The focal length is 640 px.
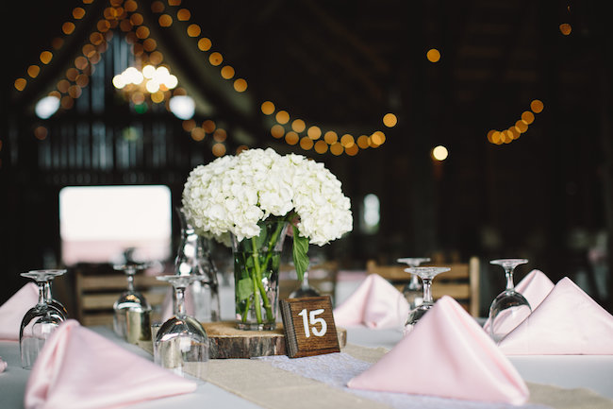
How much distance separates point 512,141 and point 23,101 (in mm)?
11835

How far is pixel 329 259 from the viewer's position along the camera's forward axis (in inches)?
407

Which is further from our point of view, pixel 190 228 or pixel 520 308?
pixel 190 228

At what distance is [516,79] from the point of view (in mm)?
12672

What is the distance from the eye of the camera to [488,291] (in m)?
7.23

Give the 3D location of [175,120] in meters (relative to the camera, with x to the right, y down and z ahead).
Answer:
(-2.84, -1.83, 13.88)

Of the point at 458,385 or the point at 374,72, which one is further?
the point at 374,72

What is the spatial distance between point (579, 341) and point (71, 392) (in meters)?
1.23

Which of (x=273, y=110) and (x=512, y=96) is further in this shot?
(x=512, y=96)

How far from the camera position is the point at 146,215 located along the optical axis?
17.7m

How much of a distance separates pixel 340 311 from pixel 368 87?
10886mm

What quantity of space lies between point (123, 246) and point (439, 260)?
13977 mm

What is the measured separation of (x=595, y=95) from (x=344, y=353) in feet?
41.2

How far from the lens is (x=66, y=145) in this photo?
13.6 m

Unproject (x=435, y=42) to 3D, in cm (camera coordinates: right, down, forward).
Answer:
(170, -213, 841)

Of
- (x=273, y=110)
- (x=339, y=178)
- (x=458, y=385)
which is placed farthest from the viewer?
(x=339, y=178)

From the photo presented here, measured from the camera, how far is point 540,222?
15102mm

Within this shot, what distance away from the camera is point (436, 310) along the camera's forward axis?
1261 millimetres

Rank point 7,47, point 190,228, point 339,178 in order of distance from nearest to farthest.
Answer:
point 190,228 < point 7,47 < point 339,178

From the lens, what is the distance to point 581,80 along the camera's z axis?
42.9 ft

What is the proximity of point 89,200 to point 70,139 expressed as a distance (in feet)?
14.0

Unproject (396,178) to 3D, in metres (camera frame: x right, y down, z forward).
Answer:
(2.22, -0.65, 15.70)

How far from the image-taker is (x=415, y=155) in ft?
23.5
